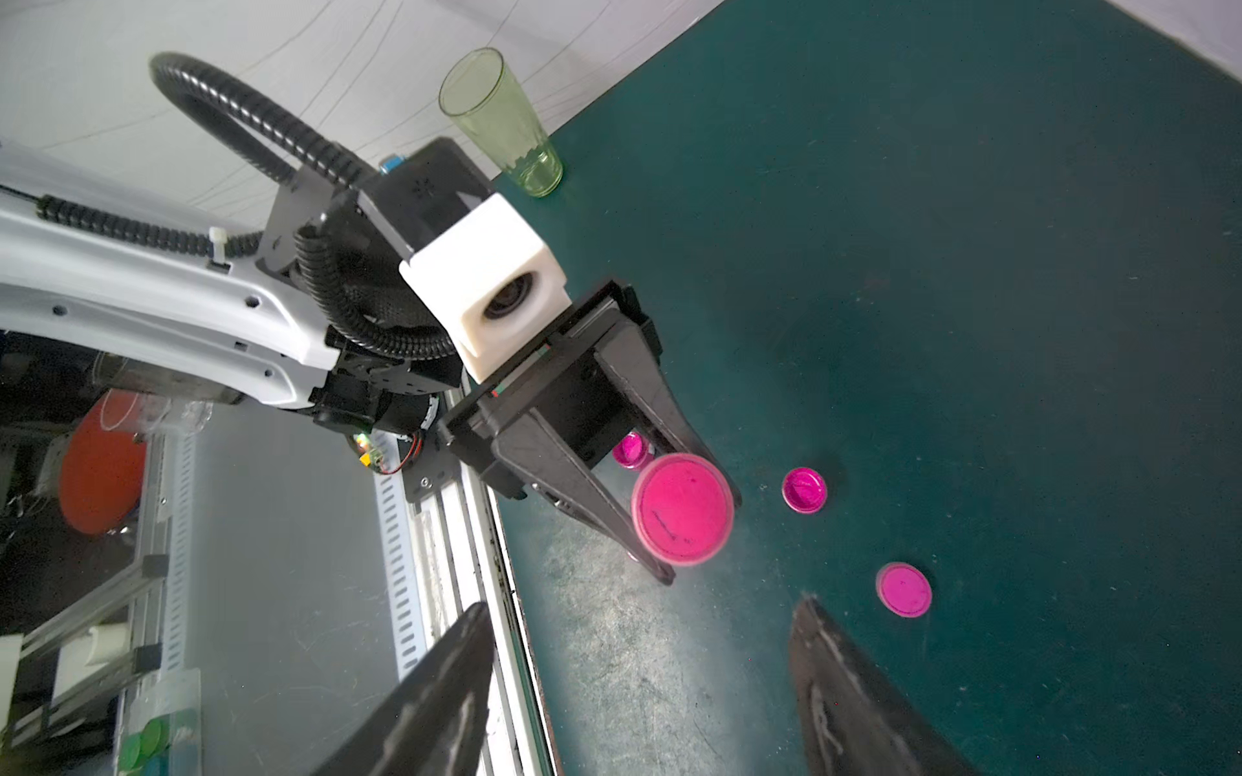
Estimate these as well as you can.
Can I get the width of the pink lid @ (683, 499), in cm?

About 3.3 centimetres

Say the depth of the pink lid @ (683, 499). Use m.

About 0.138 metres

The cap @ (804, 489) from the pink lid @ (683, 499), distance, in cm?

About 25.1 centimetres

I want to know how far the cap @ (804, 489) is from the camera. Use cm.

About 35.2 centimetres

